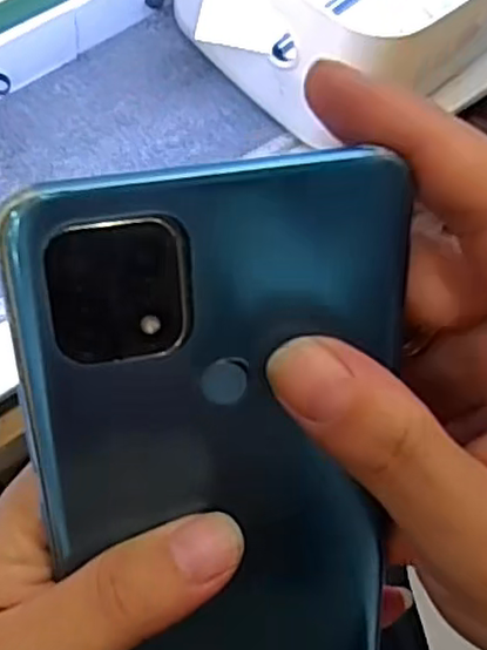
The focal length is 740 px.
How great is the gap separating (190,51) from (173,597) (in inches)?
19.96

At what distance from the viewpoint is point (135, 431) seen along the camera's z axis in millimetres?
162

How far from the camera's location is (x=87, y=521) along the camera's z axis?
0.15 m

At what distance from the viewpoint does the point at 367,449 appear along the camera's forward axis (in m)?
0.14

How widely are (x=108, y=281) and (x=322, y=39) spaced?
391mm

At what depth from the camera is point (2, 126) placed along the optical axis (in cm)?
52.1

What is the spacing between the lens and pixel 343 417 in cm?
13.7

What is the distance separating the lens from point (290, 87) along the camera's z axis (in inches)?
20.63

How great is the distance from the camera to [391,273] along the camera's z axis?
14.8cm

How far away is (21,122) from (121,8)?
0.11m

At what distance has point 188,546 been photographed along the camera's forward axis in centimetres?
14.5

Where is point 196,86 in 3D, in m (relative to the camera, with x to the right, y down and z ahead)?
(-0.037, -0.172, 0.565)

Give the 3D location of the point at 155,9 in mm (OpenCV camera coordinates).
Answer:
(-68, -229, 571)

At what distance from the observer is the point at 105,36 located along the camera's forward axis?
56.4cm

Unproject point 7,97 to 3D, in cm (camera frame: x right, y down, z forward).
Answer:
(-16.9, -15.9, 53.2)
